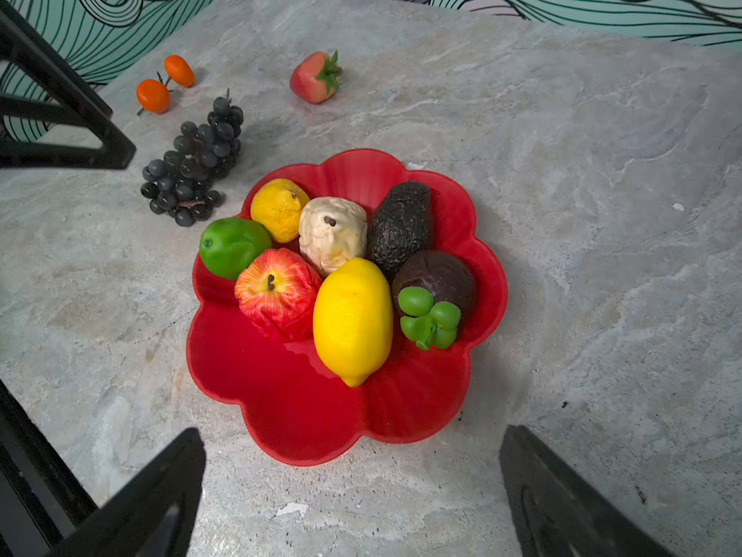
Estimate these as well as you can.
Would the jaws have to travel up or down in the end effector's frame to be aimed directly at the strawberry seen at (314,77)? up
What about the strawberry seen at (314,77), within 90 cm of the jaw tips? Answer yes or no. yes
